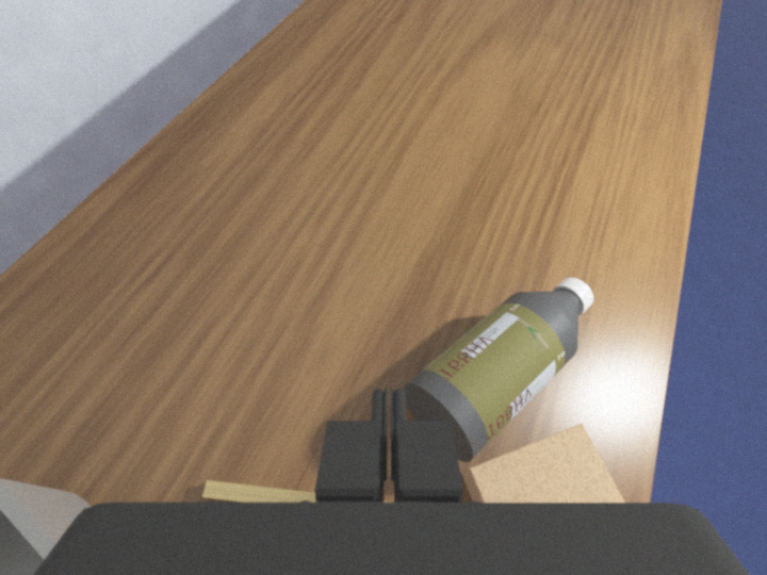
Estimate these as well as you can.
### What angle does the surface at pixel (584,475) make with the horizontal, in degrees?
Roughly 0°

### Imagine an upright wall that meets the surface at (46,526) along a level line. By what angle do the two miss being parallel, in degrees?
Roughly 1°

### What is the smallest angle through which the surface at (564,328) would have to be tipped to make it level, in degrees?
Roughly 22°

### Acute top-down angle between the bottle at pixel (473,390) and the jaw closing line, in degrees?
Roughly 41°

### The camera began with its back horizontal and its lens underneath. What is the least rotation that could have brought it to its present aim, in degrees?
Roughly 30°

